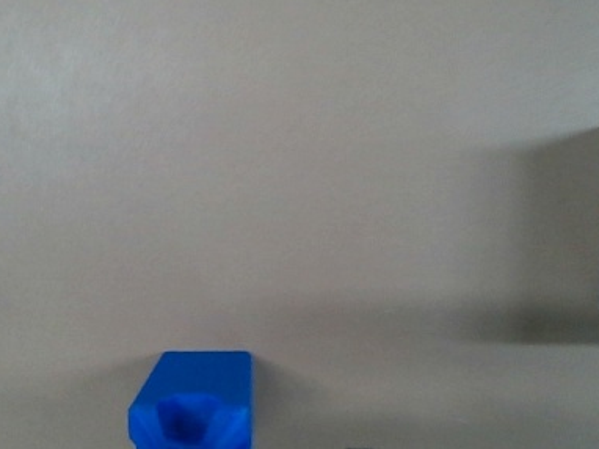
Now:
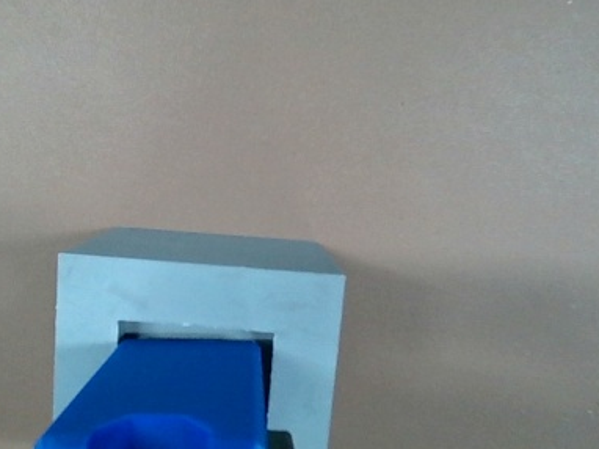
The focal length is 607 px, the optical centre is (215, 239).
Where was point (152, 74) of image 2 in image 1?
out of view
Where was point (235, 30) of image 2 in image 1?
out of view
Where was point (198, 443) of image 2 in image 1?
moved
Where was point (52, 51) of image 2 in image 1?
out of view
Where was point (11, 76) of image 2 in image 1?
out of view
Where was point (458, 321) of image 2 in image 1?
out of view
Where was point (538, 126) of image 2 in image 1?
out of view
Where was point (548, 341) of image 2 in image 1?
out of view
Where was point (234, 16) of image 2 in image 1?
out of view
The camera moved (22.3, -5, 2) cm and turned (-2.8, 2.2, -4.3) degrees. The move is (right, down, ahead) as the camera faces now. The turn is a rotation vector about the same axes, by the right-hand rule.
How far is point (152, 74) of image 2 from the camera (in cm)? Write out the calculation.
Match in image 1: out of view, so can't triangulate
Depth ≈ 25.8 cm
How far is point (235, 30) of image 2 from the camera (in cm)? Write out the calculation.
Match in image 1: out of view, so can't triangulate
Depth ≈ 25.5 cm
